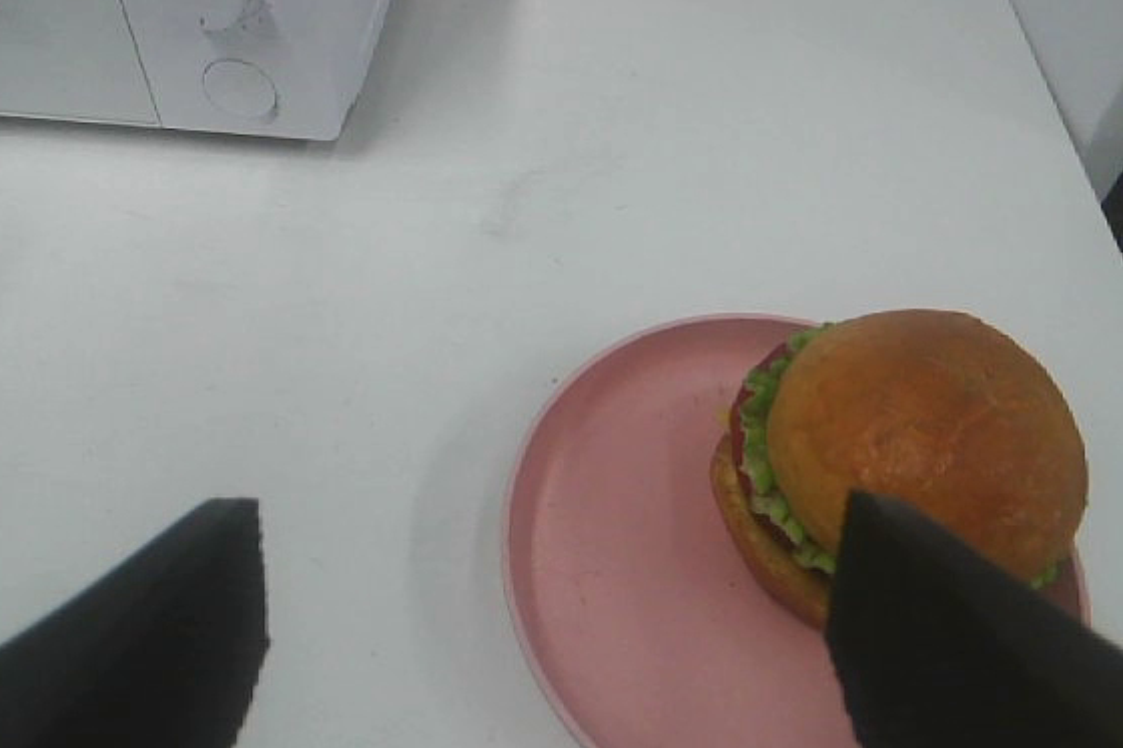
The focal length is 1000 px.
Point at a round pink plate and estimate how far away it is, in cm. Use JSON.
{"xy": [610, 612], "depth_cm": 36.7}
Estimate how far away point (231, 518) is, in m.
0.11
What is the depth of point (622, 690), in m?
0.35
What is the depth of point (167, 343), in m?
0.45
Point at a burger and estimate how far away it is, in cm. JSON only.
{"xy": [901, 450], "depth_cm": 30.3}
